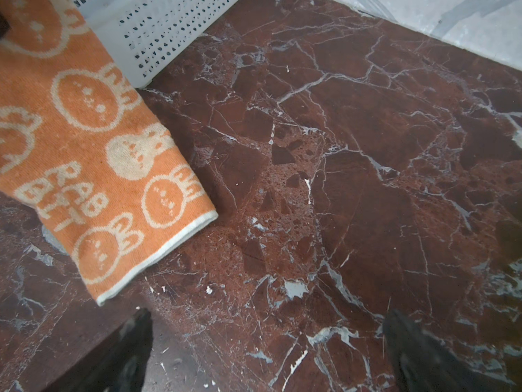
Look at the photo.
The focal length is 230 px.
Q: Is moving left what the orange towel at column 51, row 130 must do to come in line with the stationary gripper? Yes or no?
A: no
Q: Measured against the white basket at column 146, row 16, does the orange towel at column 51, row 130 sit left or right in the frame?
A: left
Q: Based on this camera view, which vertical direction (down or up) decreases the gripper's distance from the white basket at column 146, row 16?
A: up
